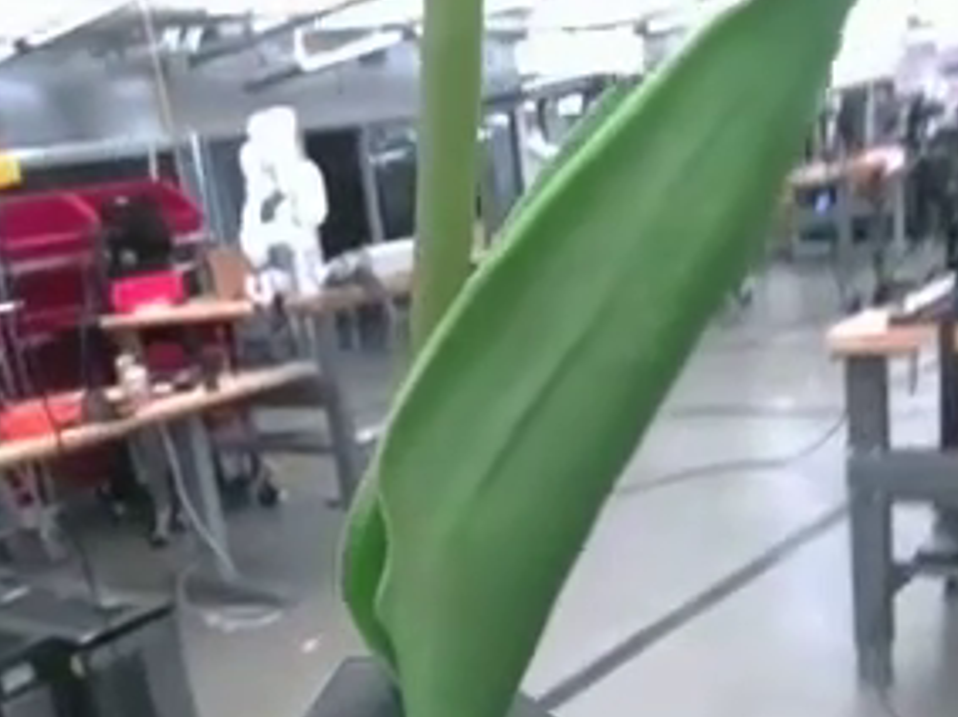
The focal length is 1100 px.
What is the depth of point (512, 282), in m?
0.072
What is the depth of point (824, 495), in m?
3.877
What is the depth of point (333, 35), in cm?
540.5
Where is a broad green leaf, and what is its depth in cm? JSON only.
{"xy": [594, 299], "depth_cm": 7.1}
